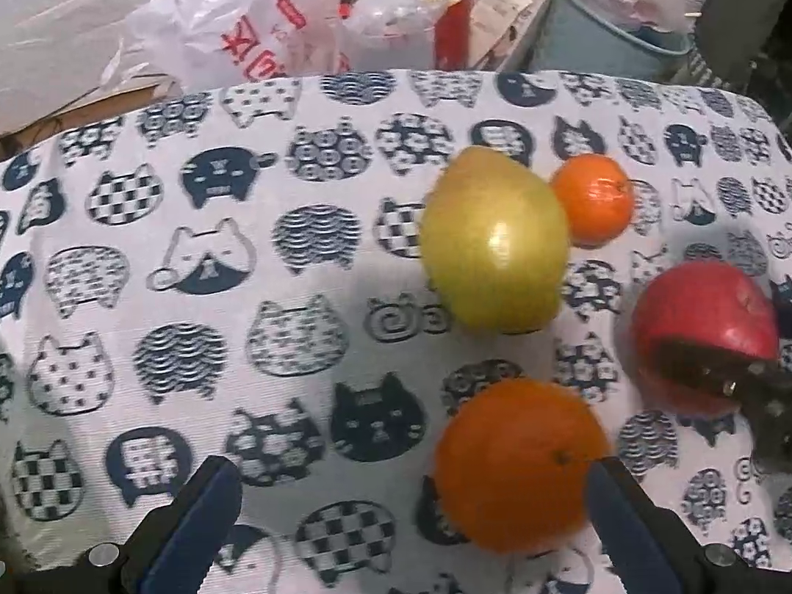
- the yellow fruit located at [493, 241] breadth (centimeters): 6
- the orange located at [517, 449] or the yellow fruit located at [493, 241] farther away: yellow fruit
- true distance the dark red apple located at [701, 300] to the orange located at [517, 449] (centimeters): 10
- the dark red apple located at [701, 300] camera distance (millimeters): 158
